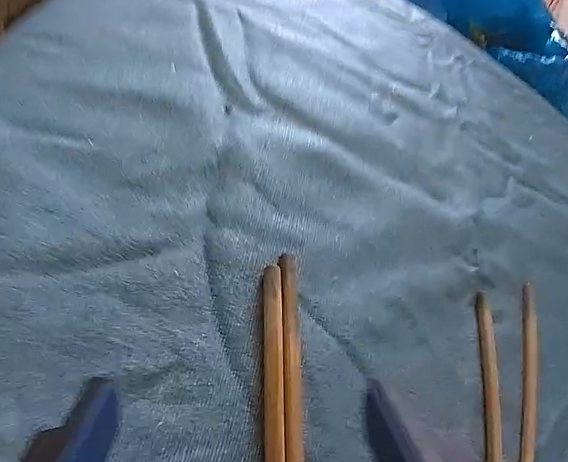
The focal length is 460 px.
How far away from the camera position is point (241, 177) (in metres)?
0.224

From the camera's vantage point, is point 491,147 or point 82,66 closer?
point 82,66

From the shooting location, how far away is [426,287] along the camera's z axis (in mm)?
239

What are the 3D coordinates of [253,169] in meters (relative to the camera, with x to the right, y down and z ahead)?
(-0.015, -0.031, 0.230)

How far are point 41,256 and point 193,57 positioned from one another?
15.9 cm

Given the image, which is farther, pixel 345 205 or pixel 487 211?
pixel 487 211

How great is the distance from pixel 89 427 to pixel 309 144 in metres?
0.206

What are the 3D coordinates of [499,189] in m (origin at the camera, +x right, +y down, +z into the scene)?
(0.170, -0.035, 0.336)

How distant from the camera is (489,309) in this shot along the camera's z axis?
0.823ft

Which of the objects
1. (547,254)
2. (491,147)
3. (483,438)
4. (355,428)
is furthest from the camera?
(491,147)

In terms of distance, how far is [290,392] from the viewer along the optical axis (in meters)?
0.171

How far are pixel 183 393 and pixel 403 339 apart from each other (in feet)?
0.363

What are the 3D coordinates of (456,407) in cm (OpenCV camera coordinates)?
(8.7, 8.5, 20.6)

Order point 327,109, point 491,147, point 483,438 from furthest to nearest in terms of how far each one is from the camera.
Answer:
point 491,147 → point 327,109 → point 483,438

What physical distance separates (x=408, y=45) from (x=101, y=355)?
1.277 ft

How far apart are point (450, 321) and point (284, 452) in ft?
0.405

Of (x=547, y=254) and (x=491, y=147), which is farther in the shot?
(x=491, y=147)

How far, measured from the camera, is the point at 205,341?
0.171 metres

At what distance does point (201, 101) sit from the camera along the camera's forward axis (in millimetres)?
243

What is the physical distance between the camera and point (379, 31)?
1.309ft

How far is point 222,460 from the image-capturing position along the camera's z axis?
14.8 cm

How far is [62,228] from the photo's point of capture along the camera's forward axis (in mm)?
169

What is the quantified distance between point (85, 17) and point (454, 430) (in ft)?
1.014
